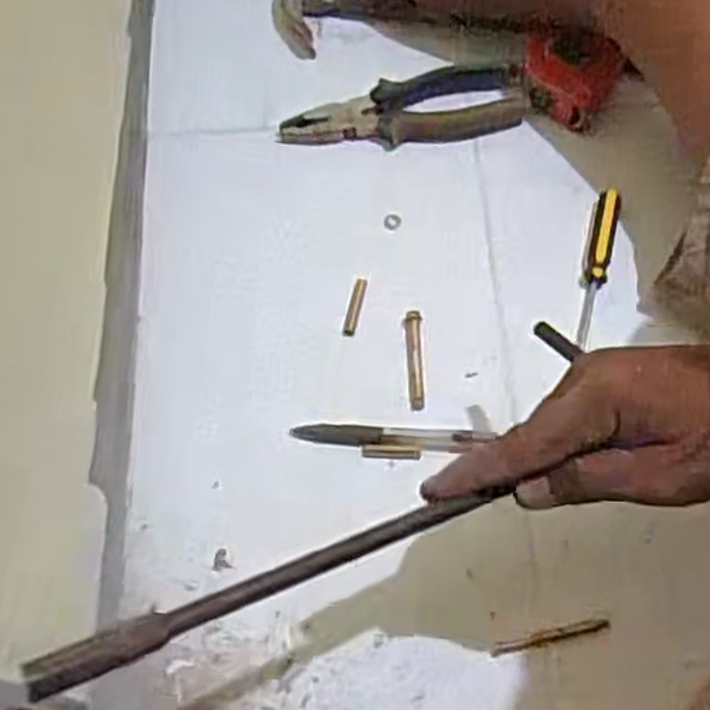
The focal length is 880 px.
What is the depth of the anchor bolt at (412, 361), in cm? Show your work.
Edges: (411, 310), (416, 412)
Physical size across the view ≈ 7.0 cm
Apparent size = √((416 − 411)² + (412 − 310)²) = 102 px
Distance from the camera = focal length × physical size / apparent size = 880 × 7.0 / 102 = 60.4 cm
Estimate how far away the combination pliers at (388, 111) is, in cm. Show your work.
Edges: (280, 123), (528, 103)
Physical size across the view ≈ 19.4 cm
Apparent size = √((528 − 280)² + (123 − 103)²) = 249 px
Distance from the camera = focal length × physical size / apparent size = 880 × 19.4 / 249 = 68.6 cm
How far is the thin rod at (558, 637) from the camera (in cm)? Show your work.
Edges: (491, 651), (611, 625)
Physical size across the view ≈ 7.2 cm
Apparent size = √((611 − 491)² + (651 − 625)²) = 123 px
Distance from the camera = focal length × physical size / apparent size = 880 × 7.2 / 123 = 51.5 cm
